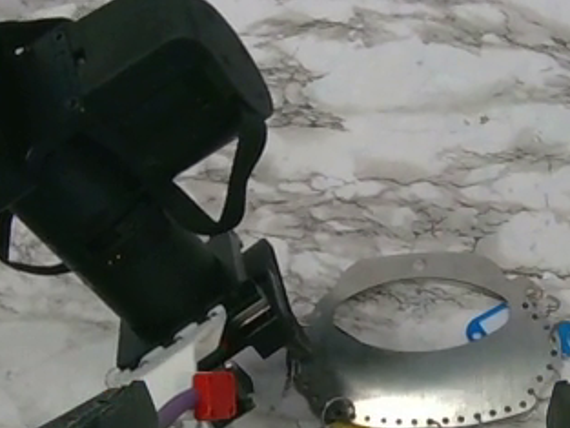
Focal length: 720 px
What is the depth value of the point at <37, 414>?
49.1 centimeters
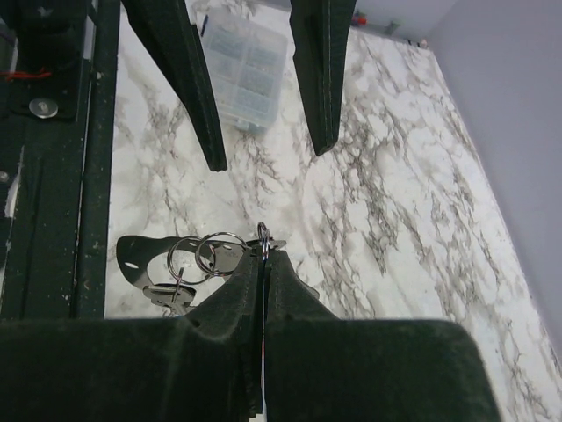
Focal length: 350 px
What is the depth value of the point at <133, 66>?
50.4 centimeters
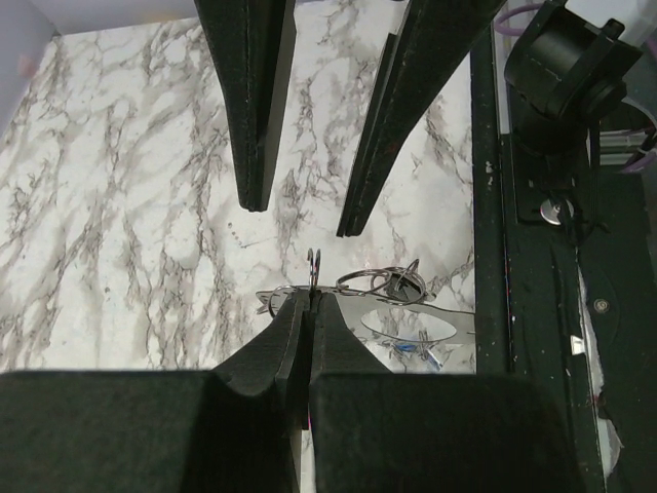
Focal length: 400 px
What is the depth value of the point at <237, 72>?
9.6 centimeters
